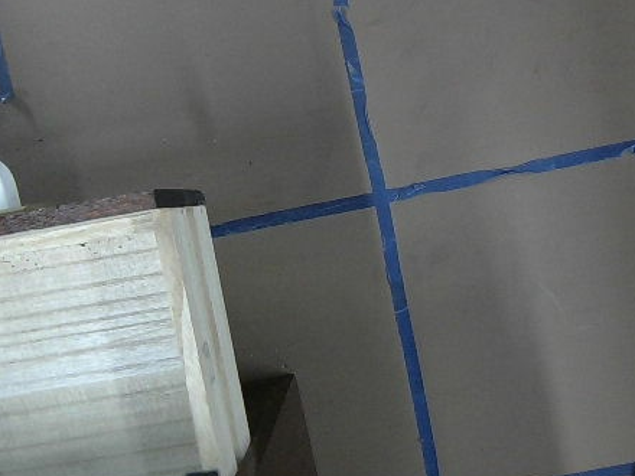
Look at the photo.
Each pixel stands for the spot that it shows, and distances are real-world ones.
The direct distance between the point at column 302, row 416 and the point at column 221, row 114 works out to 22.6 cm.
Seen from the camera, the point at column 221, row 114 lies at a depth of 48.2 cm.
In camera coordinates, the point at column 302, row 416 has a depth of 49.5 cm.
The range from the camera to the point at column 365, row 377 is 49.8 cm.
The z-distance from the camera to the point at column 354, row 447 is 50.6 cm.
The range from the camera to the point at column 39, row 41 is 48.6 cm.
